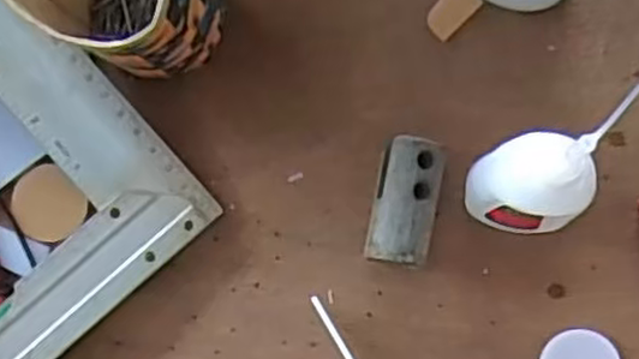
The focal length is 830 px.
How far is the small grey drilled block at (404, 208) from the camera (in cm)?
33.5
